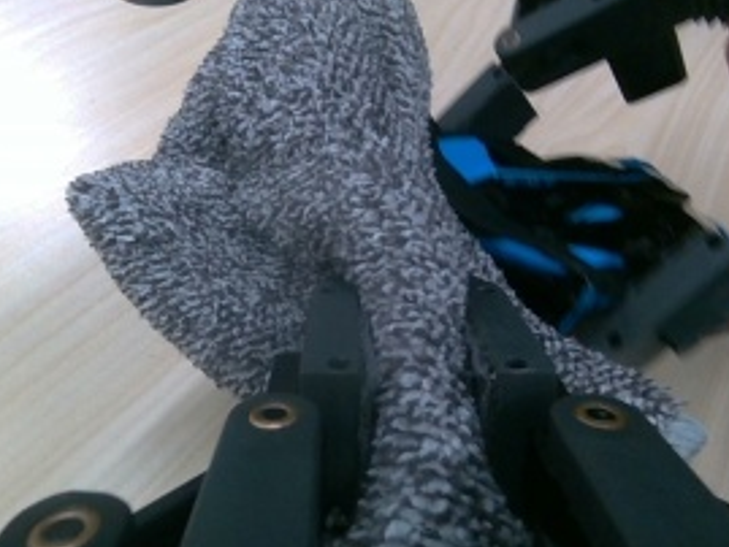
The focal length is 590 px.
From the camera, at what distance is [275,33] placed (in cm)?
12.2

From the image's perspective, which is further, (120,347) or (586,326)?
(120,347)

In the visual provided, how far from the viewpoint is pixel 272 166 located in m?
0.112

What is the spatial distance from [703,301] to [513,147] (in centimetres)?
6.5

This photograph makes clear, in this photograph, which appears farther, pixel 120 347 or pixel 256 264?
pixel 120 347

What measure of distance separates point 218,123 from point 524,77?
0.090 meters

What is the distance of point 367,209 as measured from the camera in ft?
0.321

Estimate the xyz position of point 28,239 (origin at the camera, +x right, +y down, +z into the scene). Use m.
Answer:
(-0.129, -0.013, 0.220)

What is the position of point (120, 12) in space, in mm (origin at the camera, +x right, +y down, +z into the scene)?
(-135, -145, 322)

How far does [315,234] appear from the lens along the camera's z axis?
0.101 meters

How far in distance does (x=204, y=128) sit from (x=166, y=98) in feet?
0.584

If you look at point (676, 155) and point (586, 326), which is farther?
point (676, 155)

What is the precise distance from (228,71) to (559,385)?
0.291 feet

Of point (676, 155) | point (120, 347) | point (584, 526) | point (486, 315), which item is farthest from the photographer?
point (676, 155)

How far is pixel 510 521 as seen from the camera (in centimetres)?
7.3

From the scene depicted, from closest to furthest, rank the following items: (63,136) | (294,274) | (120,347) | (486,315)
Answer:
1. (486,315)
2. (294,274)
3. (120,347)
4. (63,136)

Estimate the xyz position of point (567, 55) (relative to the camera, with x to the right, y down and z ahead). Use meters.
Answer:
(0.054, -0.058, 0.160)

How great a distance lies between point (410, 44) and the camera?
13.1 centimetres

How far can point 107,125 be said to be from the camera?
0.265 metres

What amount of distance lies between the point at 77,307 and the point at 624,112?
291mm

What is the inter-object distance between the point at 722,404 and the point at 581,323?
0.131m

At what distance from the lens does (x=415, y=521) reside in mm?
68

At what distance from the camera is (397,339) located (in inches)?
3.37
